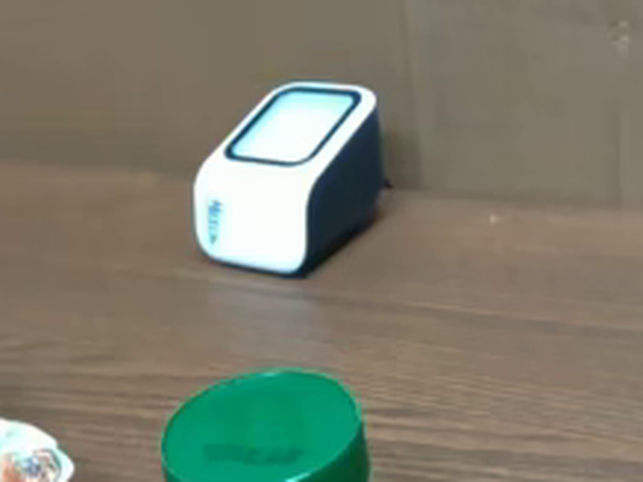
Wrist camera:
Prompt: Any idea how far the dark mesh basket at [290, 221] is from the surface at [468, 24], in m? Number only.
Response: No dark mesh basket in view.

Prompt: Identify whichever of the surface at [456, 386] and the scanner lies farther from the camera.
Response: scanner

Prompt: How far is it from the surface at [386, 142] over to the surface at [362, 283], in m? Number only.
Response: 0.158

